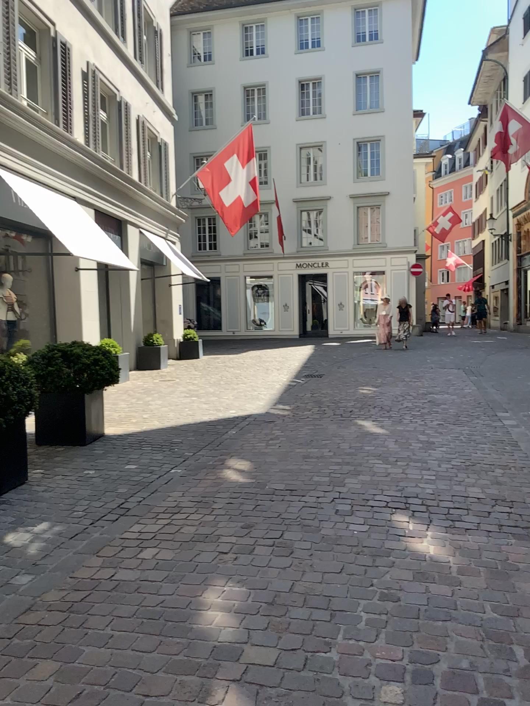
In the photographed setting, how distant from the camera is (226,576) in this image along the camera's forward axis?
279cm

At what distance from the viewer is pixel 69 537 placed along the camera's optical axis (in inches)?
133

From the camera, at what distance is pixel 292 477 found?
439 centimetres

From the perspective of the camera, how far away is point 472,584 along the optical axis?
2.68m

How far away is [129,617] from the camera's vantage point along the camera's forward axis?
8.03 ft

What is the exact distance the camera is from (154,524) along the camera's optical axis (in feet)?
11.6

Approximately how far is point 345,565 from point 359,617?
0.48 m

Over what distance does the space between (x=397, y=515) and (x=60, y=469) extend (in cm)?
281

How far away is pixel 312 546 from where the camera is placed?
10.2 ft

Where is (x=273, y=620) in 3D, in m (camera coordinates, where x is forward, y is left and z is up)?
(2.39, -0.03, -1.10)

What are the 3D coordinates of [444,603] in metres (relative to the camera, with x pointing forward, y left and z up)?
(2.50, -0.76, -1.08)

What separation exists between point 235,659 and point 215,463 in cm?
274

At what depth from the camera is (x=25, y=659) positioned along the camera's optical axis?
2207 millimetres

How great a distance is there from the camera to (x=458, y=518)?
11.5 ft

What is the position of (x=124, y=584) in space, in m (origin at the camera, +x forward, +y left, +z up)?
(2.75, 0.66, -1.10)
